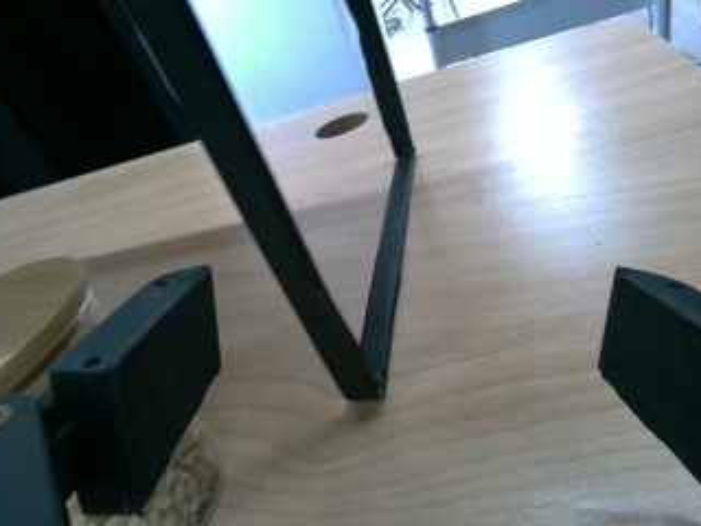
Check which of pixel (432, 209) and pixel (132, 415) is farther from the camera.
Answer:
Pixel (432, 209).
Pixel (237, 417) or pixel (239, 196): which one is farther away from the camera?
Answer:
Pixel (237, 417).
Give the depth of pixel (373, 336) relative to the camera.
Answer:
19 centimetres.
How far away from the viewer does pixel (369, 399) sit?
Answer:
16 centimetres.
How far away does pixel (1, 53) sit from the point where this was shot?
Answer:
139 centimetres.
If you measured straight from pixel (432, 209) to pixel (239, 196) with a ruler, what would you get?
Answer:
16 centimetres.
